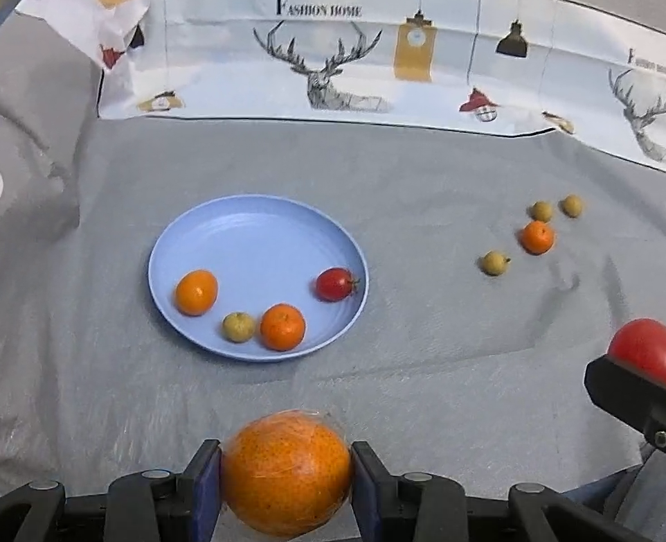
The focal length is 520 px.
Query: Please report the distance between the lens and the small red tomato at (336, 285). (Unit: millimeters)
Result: 437 mm.
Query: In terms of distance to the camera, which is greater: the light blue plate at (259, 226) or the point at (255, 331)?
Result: The light blue plate at (259, 226).
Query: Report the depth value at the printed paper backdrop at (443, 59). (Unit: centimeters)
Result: 74.1 cm.
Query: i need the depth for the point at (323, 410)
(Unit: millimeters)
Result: 378 mm.
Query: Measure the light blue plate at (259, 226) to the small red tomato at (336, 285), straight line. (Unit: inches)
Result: 4.1 in.
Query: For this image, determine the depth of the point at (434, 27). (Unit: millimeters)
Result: 704 mm.
